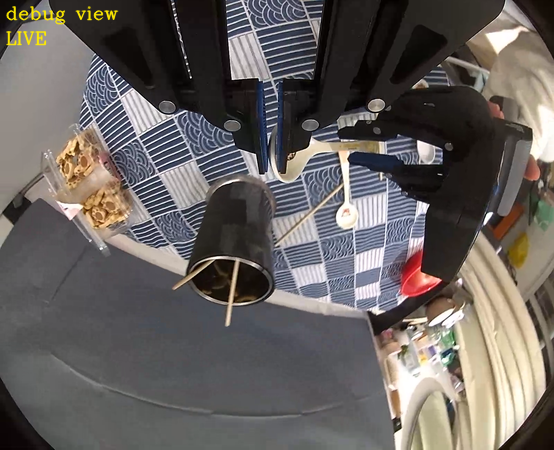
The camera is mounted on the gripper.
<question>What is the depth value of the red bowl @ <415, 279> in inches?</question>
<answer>17.1 inches</answer>
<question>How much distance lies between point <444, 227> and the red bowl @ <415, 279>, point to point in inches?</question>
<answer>18.5 inches</answer>
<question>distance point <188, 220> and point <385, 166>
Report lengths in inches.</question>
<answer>13.1 inches</answer>
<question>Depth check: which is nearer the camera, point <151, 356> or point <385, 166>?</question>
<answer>point <385, 166></answer>
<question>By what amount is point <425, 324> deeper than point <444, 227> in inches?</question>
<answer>22.9 inches</answer>
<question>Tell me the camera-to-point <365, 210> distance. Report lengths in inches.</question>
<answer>14.7 inches</answer>
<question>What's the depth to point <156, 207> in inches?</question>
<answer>13.7 inches</answer>
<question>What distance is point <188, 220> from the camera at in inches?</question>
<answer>14.6 inches</answer>
